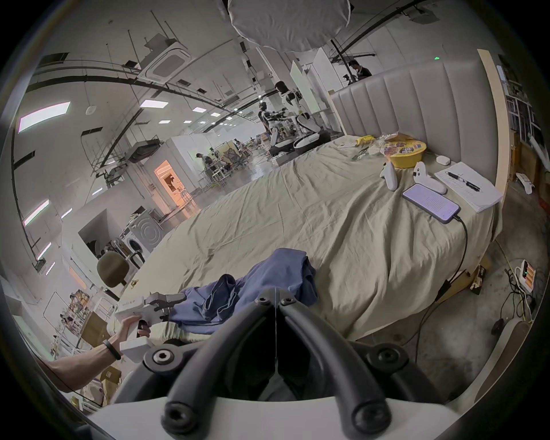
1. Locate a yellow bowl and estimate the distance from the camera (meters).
(406, 159), 0.4 m
